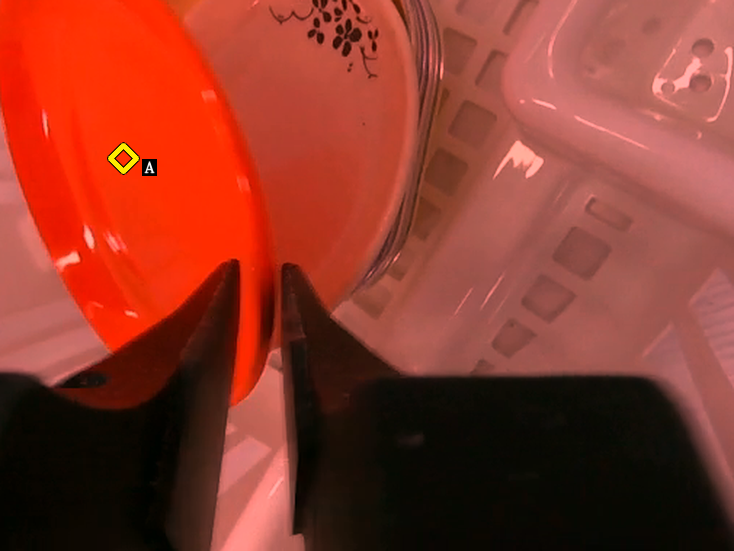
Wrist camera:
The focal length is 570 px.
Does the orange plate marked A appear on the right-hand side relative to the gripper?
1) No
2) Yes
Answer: 1) No
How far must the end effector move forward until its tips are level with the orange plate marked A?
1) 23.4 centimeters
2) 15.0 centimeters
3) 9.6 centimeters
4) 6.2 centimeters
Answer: 4) 6.2 centimeters
